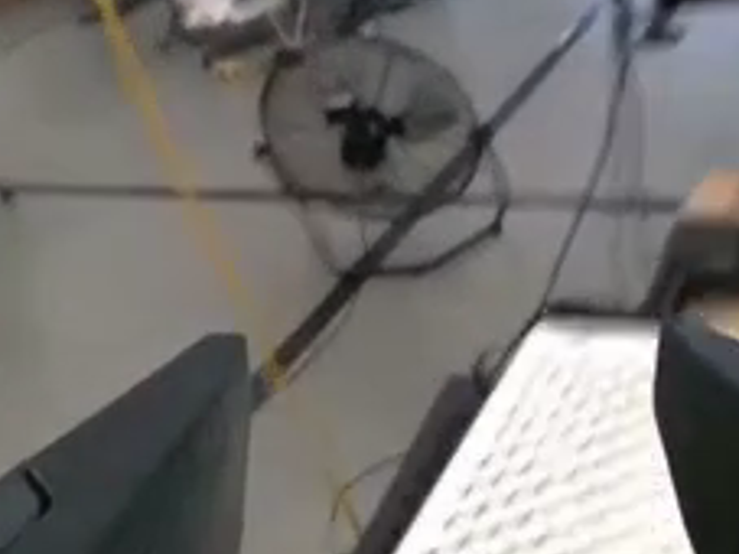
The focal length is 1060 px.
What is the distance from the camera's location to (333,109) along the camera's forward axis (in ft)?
8.40

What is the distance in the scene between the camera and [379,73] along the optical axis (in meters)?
2.54

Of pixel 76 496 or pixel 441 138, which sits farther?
pixel 441 138

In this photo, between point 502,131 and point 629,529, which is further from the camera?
point 502,131

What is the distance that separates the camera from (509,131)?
3.20 metres

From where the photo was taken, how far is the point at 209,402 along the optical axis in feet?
0.29

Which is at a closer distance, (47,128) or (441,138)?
(441,138)

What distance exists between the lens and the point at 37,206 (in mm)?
3476

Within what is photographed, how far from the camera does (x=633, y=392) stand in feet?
1.30

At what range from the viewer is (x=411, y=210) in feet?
8.65

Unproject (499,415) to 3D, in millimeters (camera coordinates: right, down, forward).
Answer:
(48, 51, 400)

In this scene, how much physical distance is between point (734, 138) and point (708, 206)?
219.1 centimetres

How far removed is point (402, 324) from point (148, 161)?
1586mm

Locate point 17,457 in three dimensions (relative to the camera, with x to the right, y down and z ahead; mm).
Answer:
(-743, 376, 2243)

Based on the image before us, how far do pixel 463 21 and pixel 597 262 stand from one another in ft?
6.62

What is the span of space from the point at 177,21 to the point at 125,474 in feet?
15.96

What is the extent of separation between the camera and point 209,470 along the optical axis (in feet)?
0.28

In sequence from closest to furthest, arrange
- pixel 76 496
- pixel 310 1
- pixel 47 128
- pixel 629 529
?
pixel 76 496 < pixel 629 529 < pixel 47 128 < pixel 310 1

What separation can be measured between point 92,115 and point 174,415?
170.07 inches

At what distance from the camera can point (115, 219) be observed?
127.96 inches

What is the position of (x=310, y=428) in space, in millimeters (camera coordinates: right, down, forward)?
(-119, 295, 2126)

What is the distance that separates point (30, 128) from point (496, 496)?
13.784ft

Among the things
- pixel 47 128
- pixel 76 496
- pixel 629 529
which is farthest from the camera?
pixel 47 128
